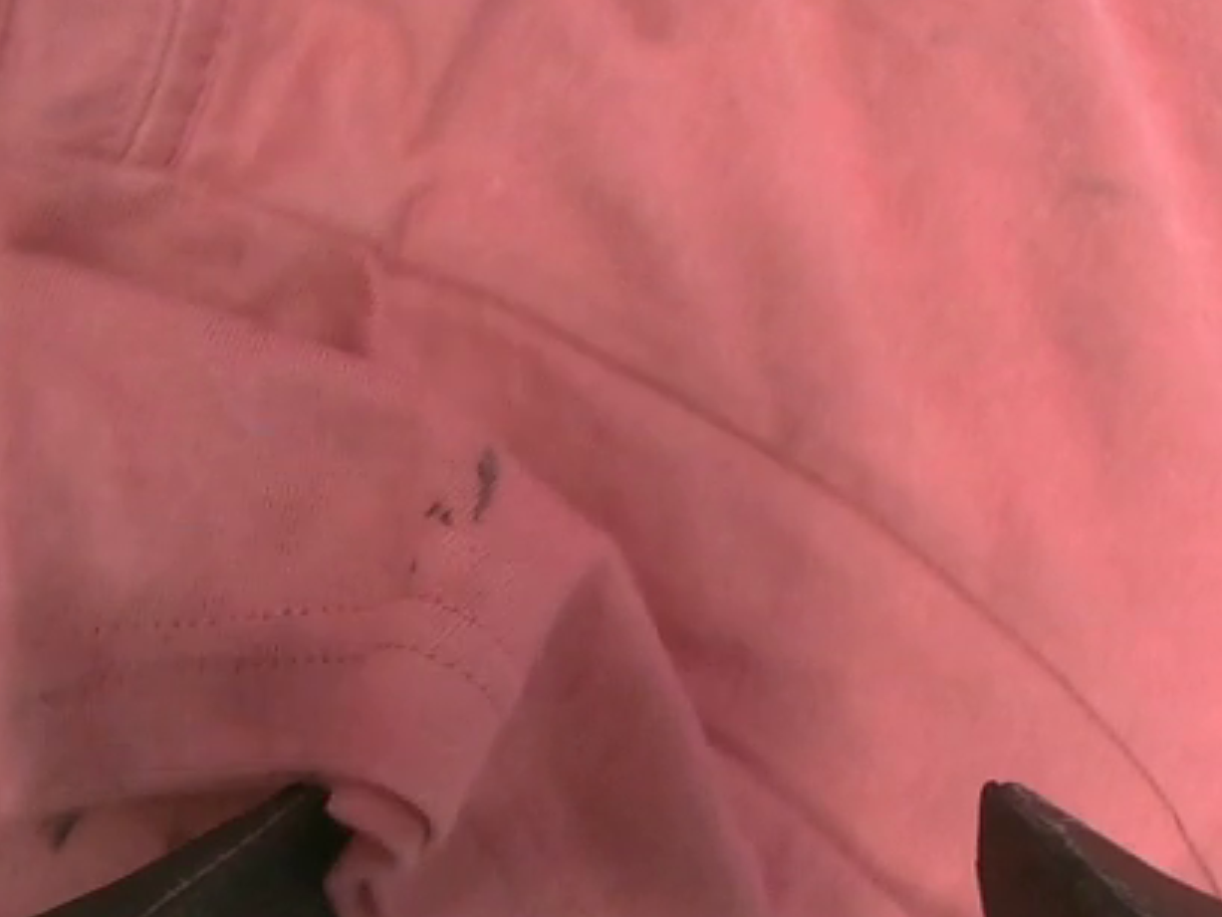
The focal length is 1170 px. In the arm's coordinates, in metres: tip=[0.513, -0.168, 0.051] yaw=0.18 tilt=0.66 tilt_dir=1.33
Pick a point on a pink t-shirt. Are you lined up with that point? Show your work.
Pink t-shirt: pixel (649, 386)
Where the gripper would land if lowered vertically: (639, 775)
Gap right in the picture ≈ 0.006 m
Gap up in the picture ≈ 0.051 m
Picture right, in the arm's axes = (cos(yaw), sin(yaw)) = (cos(0.18), sin(0.18)) = (0.984, 0.179)
Picture up, in the arm's axes = (-sin(yaw), cos(yaw)) = (-0.179, 0.984)
Move = gap right × picture right + gap up × picture up = 0.006 × (0.984, 0.179) + 0.051 × (-0.179, 0.984) = (-0.003, 0.051) m
New position = tip + move = (0.513, -0.168) + (-0.003, 0.051) = (0.510, -0.117) m
Length of the move = √((-0.003)² + 0.051²) = 0.051 m
Lined up (within 0.02 m)? 0.051 ≥ 0.02, so no
